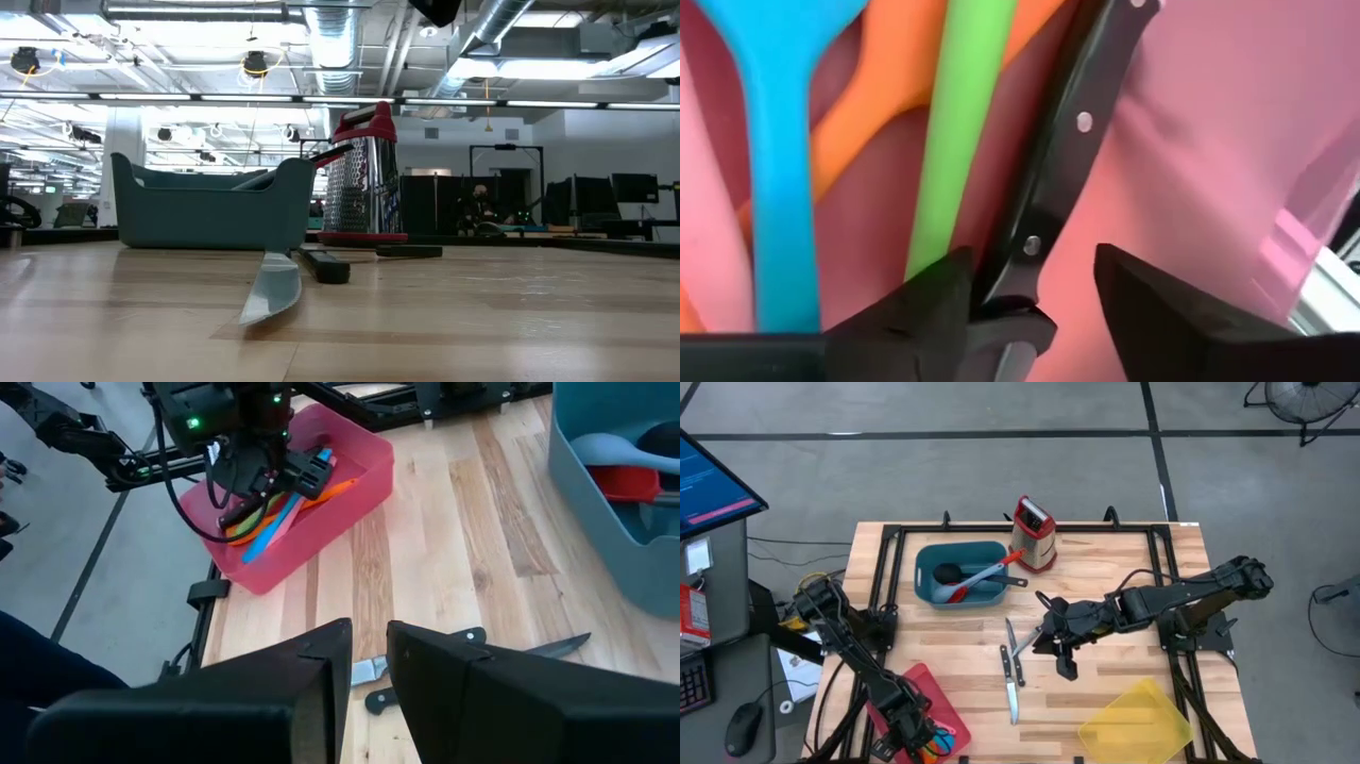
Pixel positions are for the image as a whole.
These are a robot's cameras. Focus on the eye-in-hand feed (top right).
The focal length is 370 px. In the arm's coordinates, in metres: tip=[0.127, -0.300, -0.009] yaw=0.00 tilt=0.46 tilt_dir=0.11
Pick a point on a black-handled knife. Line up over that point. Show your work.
Black-handled knife: at (1072, 128)
Going straight down, the gripper lands at: (1025, 255)
Gap right in the image ≈ 0.017 m
Gap up in the image ≈ 0.038 m
Image right, in the arm's axes = (cos(yaw), sin(yaw)) = (cos(0.00), sin(0.00)) = (1.000, 0.000)
Image up, in the arm's axes = (-sin(yaw), cos(yaw)) = (0.000, 1.000)
Move = gap right × image right + gap up × image up = 0.017 × (1.000, 0.000) + 0.038 × (0.000, 1.000) = (0.017, 0.038) m
Target = tip + move = (0.127, -0.300) + (0.017, 0.038) = (0.144, -0.262) m
Distance to move = √(0.017² + 0.038²) = 0.042 m
Already lined up (within 0.02 m)? 0.042 ≥ 0.02, so no
